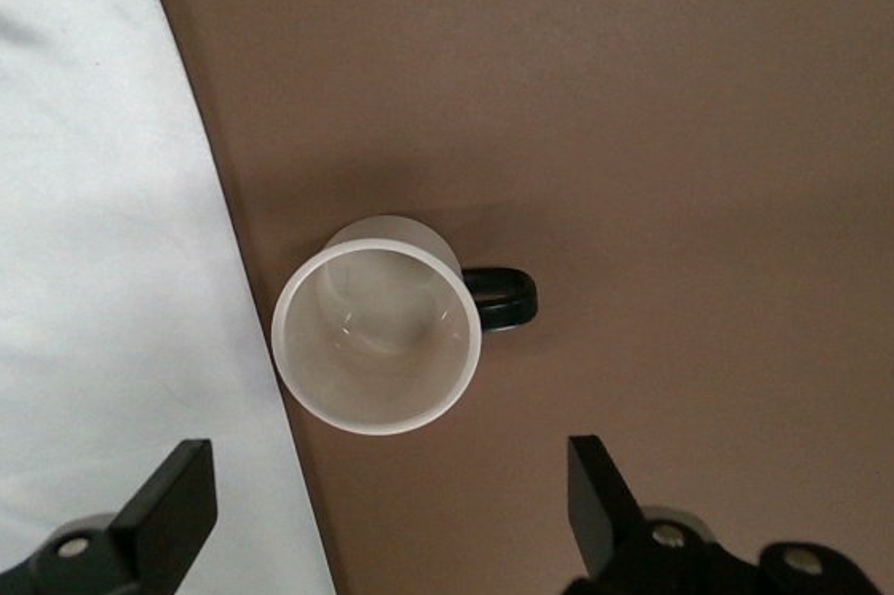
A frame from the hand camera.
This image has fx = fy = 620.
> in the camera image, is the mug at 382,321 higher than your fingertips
yep
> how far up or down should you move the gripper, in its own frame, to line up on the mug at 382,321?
down: 0.025 m
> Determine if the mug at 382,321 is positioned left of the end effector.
yep
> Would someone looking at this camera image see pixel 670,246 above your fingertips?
yep
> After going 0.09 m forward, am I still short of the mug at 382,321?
yep
